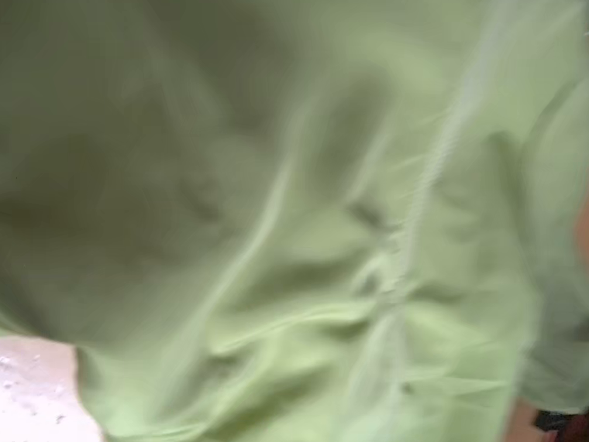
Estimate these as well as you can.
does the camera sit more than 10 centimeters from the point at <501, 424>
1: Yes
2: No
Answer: 1: Yes
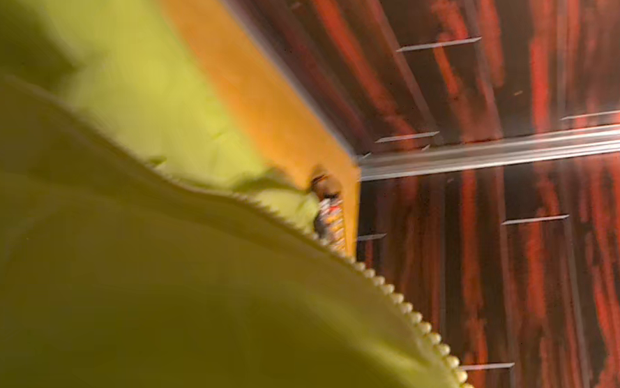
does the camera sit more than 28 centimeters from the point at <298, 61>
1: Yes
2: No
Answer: 1: Yes
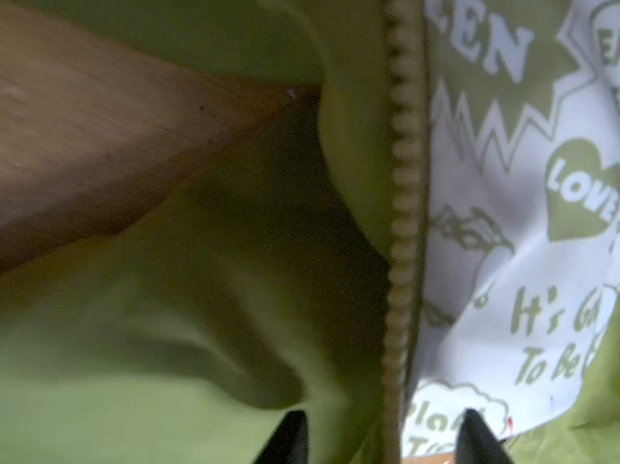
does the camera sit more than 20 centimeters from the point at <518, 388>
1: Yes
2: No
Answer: 2: No
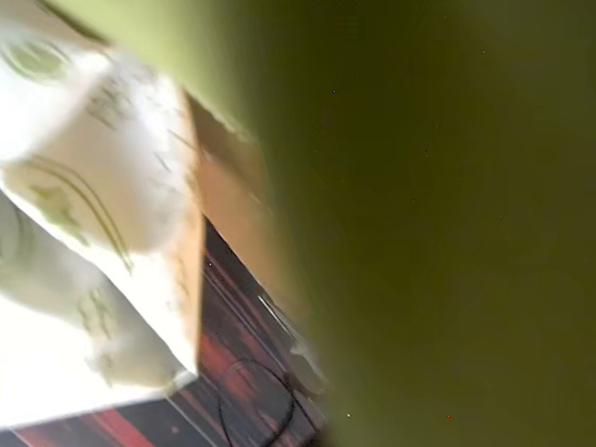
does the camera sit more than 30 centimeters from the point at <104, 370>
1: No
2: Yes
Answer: 1: No
